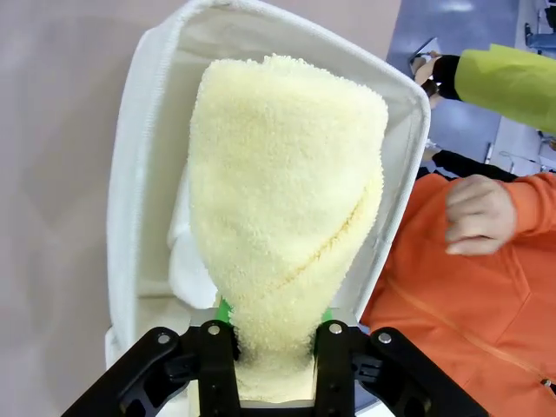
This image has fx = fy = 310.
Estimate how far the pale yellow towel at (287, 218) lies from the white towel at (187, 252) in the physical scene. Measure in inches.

About 8.6 in, straight-line.

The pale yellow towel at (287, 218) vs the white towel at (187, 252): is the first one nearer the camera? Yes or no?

yes

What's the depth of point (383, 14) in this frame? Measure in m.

Maybe 0.346 m.

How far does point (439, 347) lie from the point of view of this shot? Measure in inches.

That's 17.1 in.

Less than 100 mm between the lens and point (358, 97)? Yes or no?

yes

